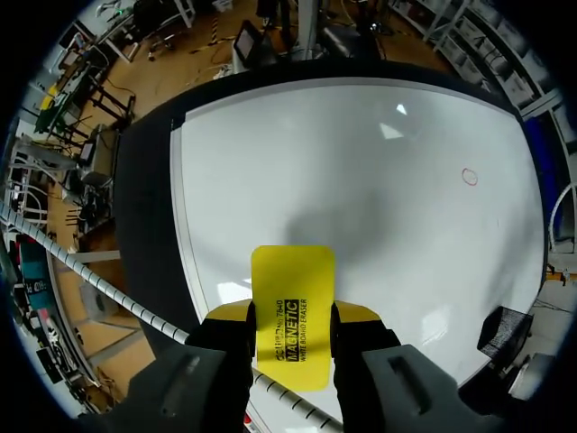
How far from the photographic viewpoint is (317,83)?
0.190 metres

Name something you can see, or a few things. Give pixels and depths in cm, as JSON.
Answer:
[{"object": "eraser", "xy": [293, 302], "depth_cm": 9.3}]

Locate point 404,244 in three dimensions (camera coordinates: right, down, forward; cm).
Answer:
(11.7, 2.6, 17.5)

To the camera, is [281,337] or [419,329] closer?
[281,337]

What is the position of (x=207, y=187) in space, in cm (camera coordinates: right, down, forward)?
(-9.0, -3.5, 18.4)

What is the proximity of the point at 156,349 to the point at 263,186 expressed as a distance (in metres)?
0.286

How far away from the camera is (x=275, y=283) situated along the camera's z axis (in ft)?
0.310

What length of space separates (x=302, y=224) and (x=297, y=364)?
0.122 metres

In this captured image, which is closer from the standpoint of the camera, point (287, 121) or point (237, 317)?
point (237, 317)

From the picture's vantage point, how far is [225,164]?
0.607 ft

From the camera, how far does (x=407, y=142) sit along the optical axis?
18.2cm

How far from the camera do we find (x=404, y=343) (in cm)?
16.7

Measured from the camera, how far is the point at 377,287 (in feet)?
0.569

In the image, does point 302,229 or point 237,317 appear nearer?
point 237,317

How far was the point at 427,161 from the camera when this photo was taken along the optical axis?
180 mm

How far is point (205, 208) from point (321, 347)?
0.165 metres

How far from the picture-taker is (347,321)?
75 millimetres

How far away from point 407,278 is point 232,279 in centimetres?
18.5
